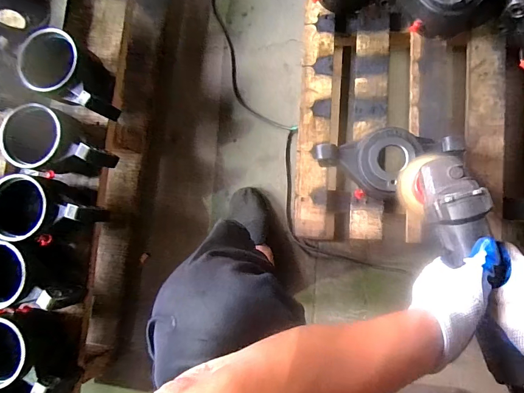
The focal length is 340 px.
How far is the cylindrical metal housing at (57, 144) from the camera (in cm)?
64.4
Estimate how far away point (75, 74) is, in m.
0.593
